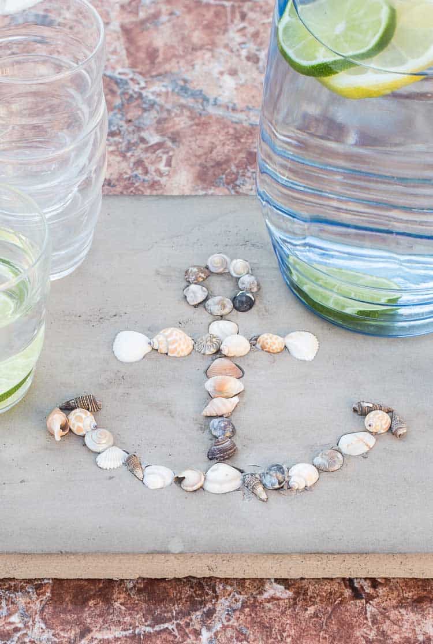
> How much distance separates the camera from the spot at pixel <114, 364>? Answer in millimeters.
Approximately 677 mm
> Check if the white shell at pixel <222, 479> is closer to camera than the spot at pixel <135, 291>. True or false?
True
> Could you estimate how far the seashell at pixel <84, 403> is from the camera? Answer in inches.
Approximately 25.6 in
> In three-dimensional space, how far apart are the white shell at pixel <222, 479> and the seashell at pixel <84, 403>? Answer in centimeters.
Approximately 8.6 cm
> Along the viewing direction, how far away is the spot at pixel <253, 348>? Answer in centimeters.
Approximately 69.0 cm
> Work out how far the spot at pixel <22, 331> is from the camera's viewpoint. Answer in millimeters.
Approximately 624 mm
